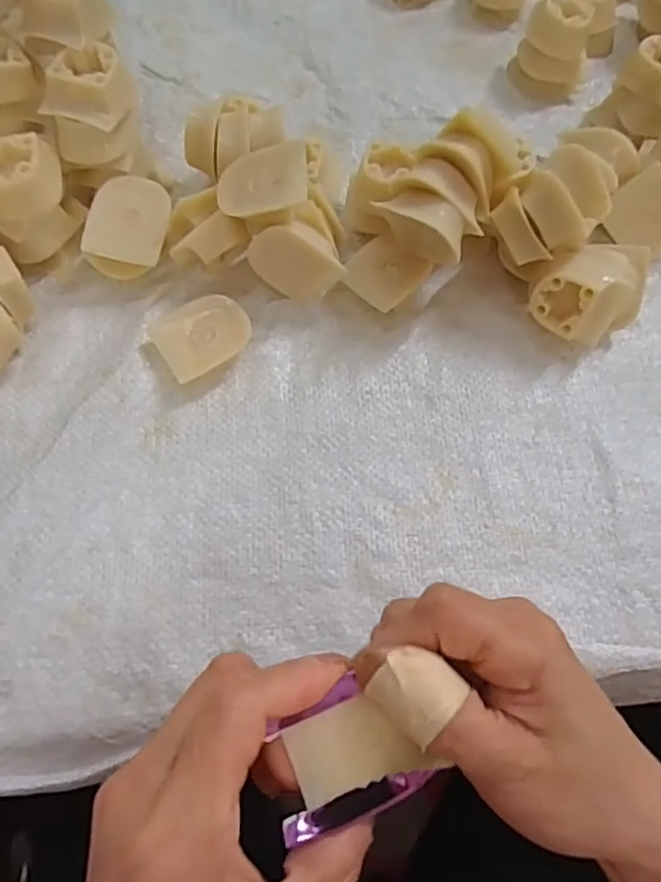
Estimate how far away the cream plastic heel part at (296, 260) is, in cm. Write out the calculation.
Opposite edges: (263, 230), (326, 292)
Actual span ≈ 4.6 cm
Apparent span = √((326 - 263)² + (292 - 230)²) = 88 px
Focal length ≈ 610 px
Depth = focal length · actual span / apparent span = 610 · 4.6 / 88 = 31.9 cm
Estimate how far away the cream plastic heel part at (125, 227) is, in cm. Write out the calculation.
Opposite edges: (123, 175), (123, 279)
Actual span ≈ 5.6 cm
Apparent span = 279 - 175 = 104 px
Depth = focal length · actual span / apparent span = 610 · 5.6 / 104 = 32.8 cm
